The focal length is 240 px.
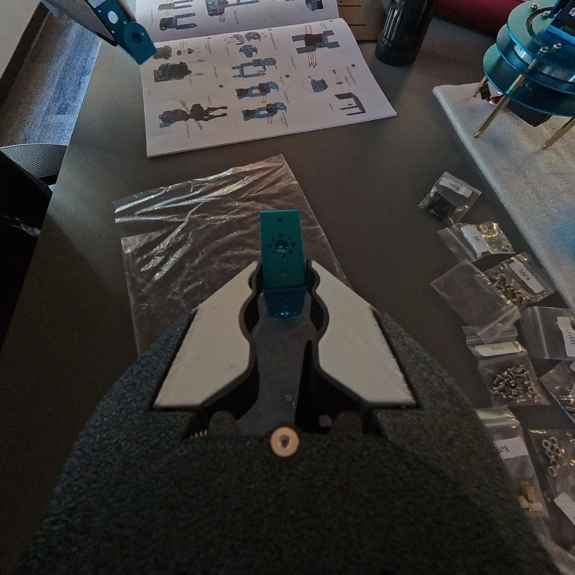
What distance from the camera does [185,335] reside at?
8.3cm

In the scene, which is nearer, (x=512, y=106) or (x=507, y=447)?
(x=507, y=447)

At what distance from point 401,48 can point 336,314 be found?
39.6cm

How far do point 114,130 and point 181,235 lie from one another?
0.169 metres

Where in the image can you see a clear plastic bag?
(202,236)

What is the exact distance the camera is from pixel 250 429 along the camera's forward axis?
0.165 m

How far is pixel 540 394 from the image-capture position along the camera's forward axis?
171 mm

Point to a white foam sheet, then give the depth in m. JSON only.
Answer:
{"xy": [497, 149], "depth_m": 0.260}

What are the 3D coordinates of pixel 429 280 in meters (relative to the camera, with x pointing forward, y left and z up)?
(0.207, -0.122, 0.006)

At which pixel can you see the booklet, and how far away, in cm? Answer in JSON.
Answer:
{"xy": [264, 87], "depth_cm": 29.9}

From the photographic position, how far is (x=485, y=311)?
193 mm

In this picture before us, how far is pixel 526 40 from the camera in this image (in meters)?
0.204

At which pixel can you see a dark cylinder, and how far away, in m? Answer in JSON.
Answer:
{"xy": [401, 34], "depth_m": 0.293}

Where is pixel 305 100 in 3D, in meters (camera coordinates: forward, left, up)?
(0.292, -0.022, 0.227)

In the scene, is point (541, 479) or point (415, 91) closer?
point (541, 479)

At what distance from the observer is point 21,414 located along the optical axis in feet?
0.550

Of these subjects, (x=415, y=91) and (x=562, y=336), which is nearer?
(x=562, y=336)

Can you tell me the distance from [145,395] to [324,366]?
5.0 centimetres

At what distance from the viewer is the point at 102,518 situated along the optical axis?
0.041 meters

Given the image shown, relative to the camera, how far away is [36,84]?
58.09 inches

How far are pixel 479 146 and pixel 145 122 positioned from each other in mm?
371
